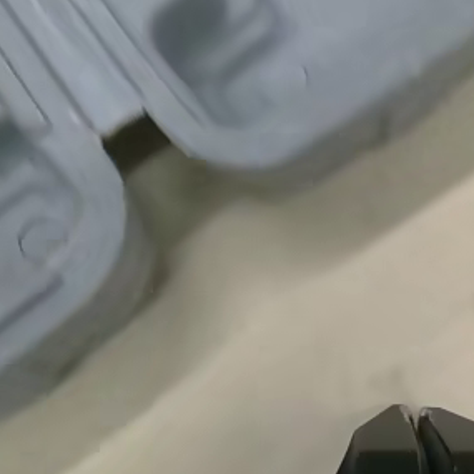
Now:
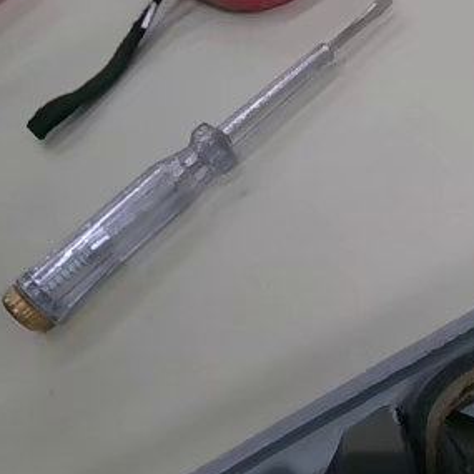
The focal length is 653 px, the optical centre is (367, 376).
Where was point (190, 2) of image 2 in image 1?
out of view
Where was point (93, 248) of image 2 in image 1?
out of view
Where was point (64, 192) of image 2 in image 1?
out of view
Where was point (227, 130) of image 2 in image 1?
out of view
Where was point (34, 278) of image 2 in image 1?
out of view
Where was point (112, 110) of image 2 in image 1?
out of view
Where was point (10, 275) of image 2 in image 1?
out of view
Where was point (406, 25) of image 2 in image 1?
out of view
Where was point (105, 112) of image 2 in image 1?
out of view
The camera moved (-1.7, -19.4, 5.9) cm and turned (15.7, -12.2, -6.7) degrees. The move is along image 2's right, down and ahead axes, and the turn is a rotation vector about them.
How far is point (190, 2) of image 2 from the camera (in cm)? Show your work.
Match in image 1: out of view, so can't triangulate
Estimated depth ≈ 20.5 cm
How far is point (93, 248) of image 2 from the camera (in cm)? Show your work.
Match in image 1: out of view, so can't triangulate
Estimated depth ≈ 16.5 cm
